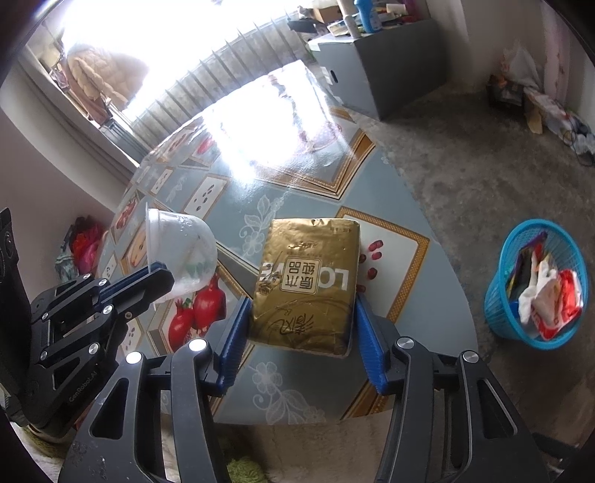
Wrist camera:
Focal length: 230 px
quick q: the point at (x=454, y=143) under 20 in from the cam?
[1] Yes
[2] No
2
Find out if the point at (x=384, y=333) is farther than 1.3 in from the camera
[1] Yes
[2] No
1
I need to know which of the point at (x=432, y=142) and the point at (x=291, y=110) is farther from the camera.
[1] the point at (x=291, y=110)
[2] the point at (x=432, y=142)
2
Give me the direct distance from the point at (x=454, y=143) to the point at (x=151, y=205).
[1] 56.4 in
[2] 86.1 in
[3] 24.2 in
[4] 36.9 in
4
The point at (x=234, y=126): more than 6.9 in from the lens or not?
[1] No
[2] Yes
2
